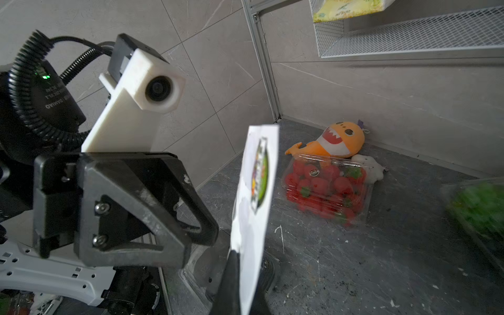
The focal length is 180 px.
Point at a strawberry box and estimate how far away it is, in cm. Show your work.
Pixel: (326, 188)
Endpoints: (318, 216), (337, 158)
Apparent size = √((337 − 318)² + (216 − 158)²) = 61 px
Real size ≈ 16.0 cm
Distance = focal length × real size ÷ apparent size = 180 × 16.0 ÷ 61 = 47.2 cm
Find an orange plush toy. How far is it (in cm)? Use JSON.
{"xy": [340, 142], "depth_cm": 49.5}
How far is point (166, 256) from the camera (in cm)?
10.2
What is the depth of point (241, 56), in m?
0.698
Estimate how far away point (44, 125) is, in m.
0.141
